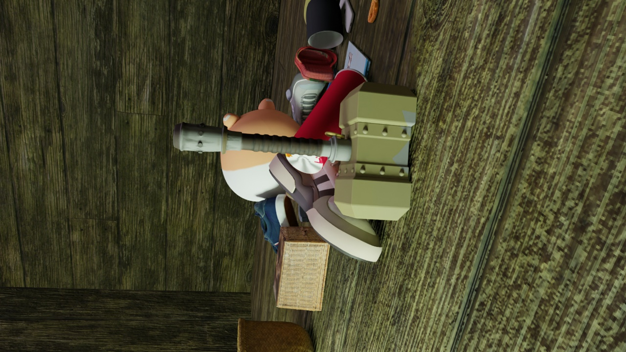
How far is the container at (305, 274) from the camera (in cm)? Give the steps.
Edge pixels: (306, 226), (295, 309)
Physical size across the line of sight ≈ 20.9 cm
Size in pixels = √((306 - 295)² + (309 - 226)²) = 84 px
Focal length ≈ 450 px
Depth = focal length · physical size / size in pixels = 450 · 20.9 / 84 = 112.0 cm
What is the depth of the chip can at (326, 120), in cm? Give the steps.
Edge pixels: (352, 69), (298, 170)
Physical size across the line of sight ≈ 20.0 cm
Size in pixels = √((352 - 298)² + (170 - 69)²) = 115 px
Depth = focal length · physical size / size in pixels = 450 · 20.0 / 115 = 78.3 cm
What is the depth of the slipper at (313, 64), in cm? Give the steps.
Edge pixels: (294, 61), (336, 61)
Physical size across the line of sight ≈ 10.7 cm
Size in pixels = 336 - 294 = 42 px
Depth = focal length · physical size / size in pixels = 450 · 10.7 / 42 = 114.6 cm
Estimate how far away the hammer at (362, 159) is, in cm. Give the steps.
Edge pixels: (172, 140), (408, 154)
Physical size across the line of sight ≈ 33.7 cm
Size in pixels = √((408 - 172)² + (154 - 140)²) = 236 px
Depth = focal length · physical size / size in pixels = 450 · 33.7 / 236 = 64.3 cm
